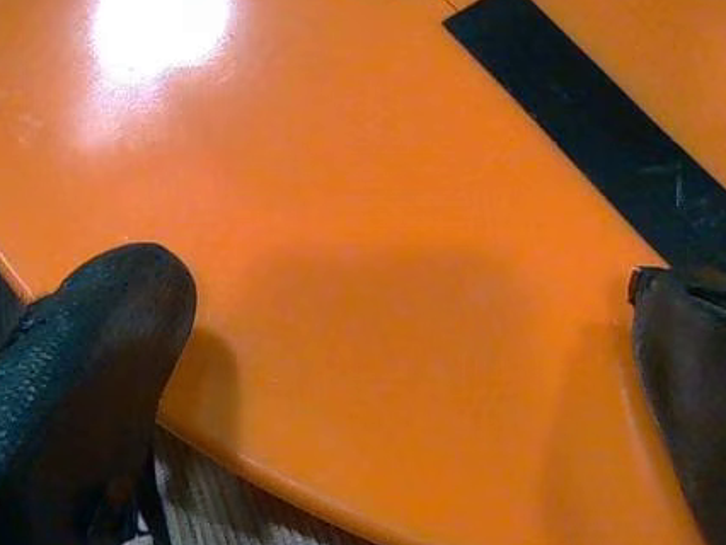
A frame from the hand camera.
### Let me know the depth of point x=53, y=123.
129 millimeters

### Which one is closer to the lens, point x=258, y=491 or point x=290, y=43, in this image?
point x=258, y=491

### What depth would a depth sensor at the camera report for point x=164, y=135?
129 millimeters

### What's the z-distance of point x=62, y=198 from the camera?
121 millimeters

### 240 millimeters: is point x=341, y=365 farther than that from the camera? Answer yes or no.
no

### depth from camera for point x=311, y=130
131 millimeters

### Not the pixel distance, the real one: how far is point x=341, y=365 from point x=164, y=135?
56 millimeters

